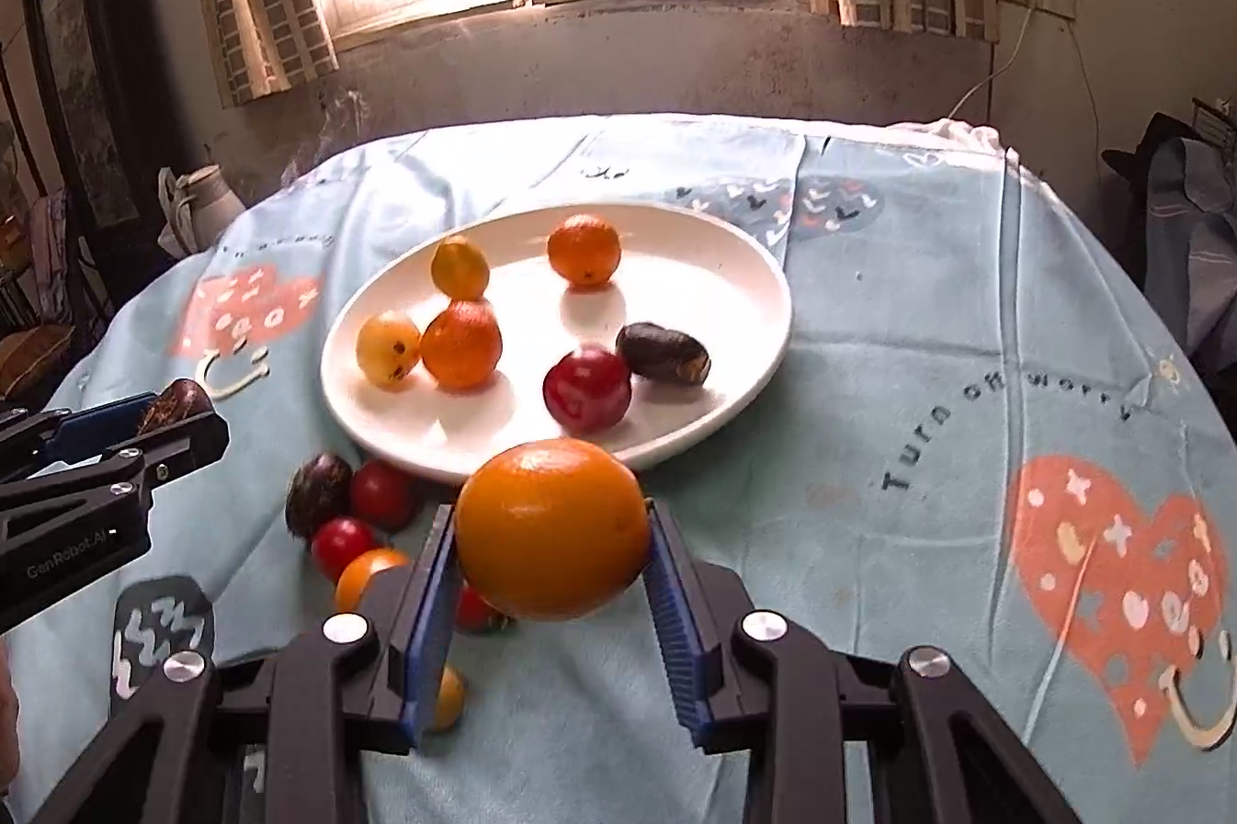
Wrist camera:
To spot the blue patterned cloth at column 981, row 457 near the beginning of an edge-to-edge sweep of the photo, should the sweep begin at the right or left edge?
right

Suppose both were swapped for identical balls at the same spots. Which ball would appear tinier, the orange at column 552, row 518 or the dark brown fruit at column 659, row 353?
the dark brown fruit

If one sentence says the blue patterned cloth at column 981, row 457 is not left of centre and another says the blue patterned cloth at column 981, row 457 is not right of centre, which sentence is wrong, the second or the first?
the second

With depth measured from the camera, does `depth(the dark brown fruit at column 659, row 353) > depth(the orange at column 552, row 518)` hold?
yes

